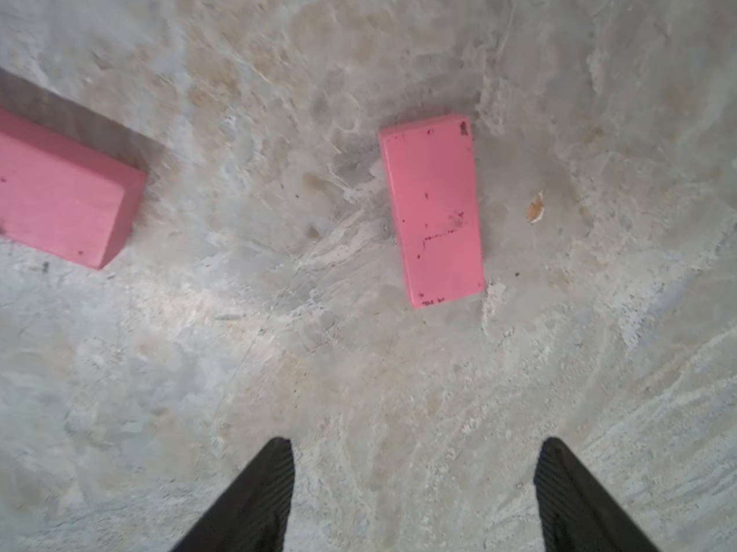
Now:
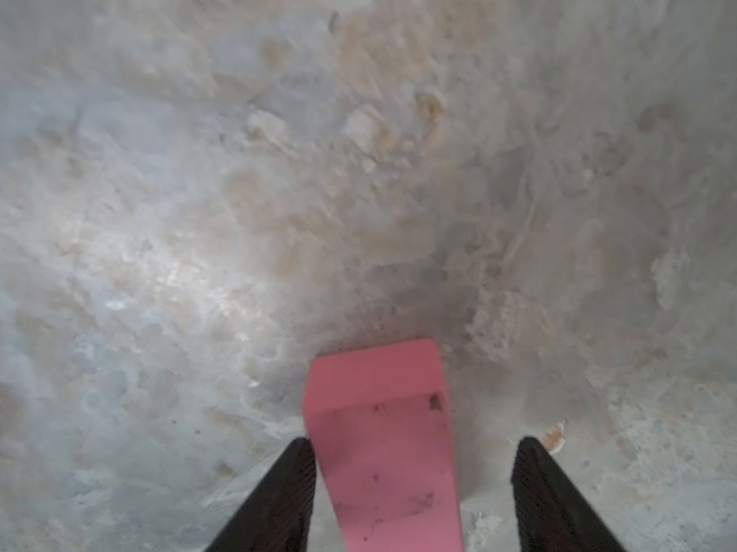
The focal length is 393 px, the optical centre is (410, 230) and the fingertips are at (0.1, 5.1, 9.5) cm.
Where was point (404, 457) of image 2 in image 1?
[445, 177]
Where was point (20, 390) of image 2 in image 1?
[181, 155]
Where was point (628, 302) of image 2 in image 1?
[575, 88]
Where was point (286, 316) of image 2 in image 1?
[362, 94]
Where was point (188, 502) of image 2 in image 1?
[284, 265]
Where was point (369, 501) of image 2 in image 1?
[422, 219]
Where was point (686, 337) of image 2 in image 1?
[614, 118]
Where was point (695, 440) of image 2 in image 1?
[631, 210]
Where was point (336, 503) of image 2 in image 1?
[400, 219]
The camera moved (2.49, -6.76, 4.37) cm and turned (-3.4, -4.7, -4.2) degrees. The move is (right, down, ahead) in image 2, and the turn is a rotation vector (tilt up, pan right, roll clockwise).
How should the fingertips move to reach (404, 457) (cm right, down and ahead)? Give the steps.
Same point in image 1: (445, 177)
Lens distortion: small
Corrected for the turn = (445, 177) rotated by (3.4, 4.7, 4.2) degrees = (483, 156)
Shift in y = 156 - 457 = -301 px
Pixels from centre = 156 - 230 = -74 px
Depth = (focal length · move down - pixels from centre · move ahead) / shift = (393 · (-6.76) - (-74) · 4.37) / (-301) = (-2656.68 - (-323.38)) / (-301) = -2333.3 / (-301) = 7.8 cm
Right of the camera ≈ -0.1 cm
Down from the camera ≈ 4.2 cm
Offset = (right, down, depth) - fingertips = (-0.1, 4.2, 7.8) - (0.1, 5.1, 9.5) = (-0.2, -0.9, -1.7) cm
Between the fingers? maybe
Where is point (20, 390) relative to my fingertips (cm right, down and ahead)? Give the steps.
Same point in image 1: (181, 155)
Lens distortion: small
Corrected for the turn = (181, 155) rotated by (3.4, 4.7, 4.2) degrees = (226, 119)
Shift in y = 119 - 390 = -271 px
Pixels from centre = 119 - 230 = -111 px
Depth = (focal length · move down - pixels from centre · move ahead) / shift = (393 · (-6.76) - (-111) · 4.37) / (-271) = (-2656.68 - (-485.07)) / (-271) = -2171.61 / (-271) = 8.0 cm
Right of the camera ≈ -8.0 cm
Down from the camera ≈ 3.1 cm
Offset = (right, down, depth) - fingertips = (-8.0, 3.1, 8.0) - (0.1, 5.1, 9.5) = (-8.1, -2.0, -1.5) cm
Between the fingers? no
